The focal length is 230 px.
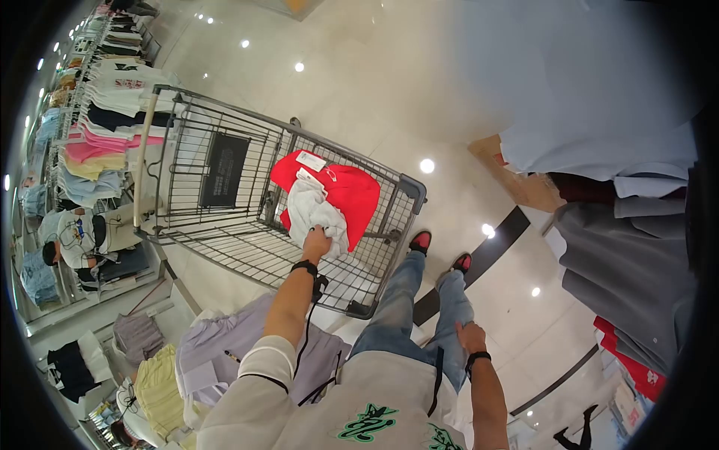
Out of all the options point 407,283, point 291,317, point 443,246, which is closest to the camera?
point 291,317

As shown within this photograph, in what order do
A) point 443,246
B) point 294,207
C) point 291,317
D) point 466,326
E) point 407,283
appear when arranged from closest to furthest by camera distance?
point 291,317 → point 466,326 → point 294,207 → point 407,283 → point 443,246

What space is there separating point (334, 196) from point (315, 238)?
198mm

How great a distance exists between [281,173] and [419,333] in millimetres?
1085

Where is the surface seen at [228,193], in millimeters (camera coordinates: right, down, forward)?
(-443, -98, 730)

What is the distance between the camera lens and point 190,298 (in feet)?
5.710

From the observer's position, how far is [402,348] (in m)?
0.521

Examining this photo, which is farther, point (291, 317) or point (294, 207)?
point (294, 207)

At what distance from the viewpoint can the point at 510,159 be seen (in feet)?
1.477

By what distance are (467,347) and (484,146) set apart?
0.737 m

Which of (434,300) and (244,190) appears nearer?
(244,190)

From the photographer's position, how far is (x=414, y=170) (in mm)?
1194

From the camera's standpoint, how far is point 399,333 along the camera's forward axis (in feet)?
1.870

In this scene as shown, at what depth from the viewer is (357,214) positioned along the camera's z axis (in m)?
0.766

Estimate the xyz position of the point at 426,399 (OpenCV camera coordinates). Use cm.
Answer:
(16.8, 40.8, 39.0)

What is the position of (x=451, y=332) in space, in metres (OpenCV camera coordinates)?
(0.302, 0.341, 0.599)

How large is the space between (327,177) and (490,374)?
75.3cm

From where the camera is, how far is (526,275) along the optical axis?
97.0cm

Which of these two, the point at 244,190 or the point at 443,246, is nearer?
the point at 244,190

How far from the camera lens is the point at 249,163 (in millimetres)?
758

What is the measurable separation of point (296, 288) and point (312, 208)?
35.8cm

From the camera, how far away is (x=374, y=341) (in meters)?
0.536

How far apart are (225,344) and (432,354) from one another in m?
0.593
